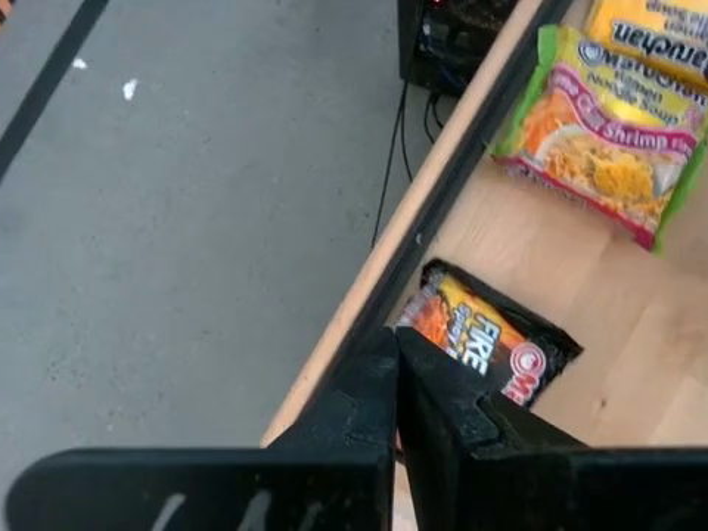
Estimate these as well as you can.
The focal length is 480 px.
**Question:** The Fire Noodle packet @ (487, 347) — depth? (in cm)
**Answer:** About 32 centimeters.

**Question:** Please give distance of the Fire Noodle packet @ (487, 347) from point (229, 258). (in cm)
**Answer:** About 102 centimeters.

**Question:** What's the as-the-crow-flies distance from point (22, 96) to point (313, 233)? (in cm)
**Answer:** About 94 centimeters.

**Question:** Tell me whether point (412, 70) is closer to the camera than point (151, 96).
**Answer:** Yes.

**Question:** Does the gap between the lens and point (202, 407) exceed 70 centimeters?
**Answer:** Yes.

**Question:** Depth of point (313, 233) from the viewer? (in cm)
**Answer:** About 123 centimeters.

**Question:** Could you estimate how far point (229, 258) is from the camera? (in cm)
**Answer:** About 125 centimeters.

